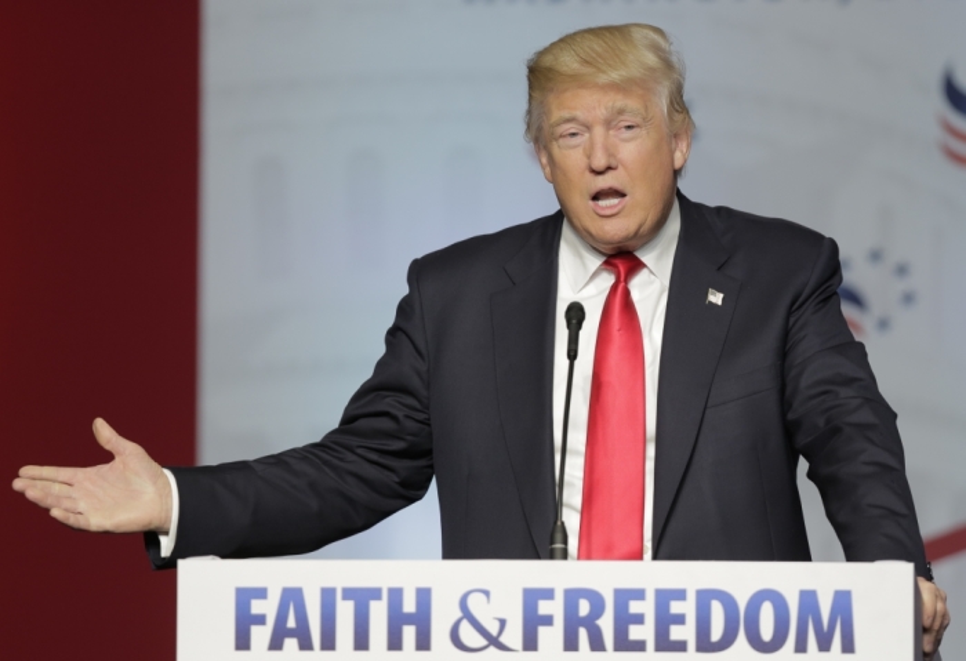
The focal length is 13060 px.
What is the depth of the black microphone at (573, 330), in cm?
1403.5
